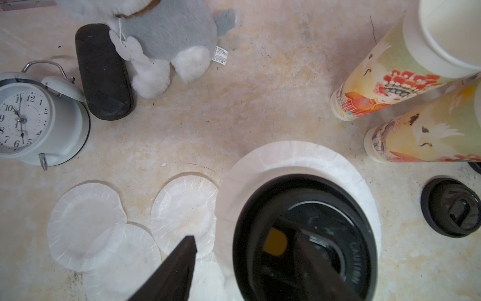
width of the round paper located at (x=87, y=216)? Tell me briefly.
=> It measures about 4.7 inches.
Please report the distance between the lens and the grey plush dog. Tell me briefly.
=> I'd say 8.7 inches.
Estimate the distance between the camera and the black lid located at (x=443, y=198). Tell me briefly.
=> About 10.6 inches.
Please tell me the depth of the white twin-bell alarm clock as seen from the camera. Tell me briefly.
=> That's 9.3 inches.
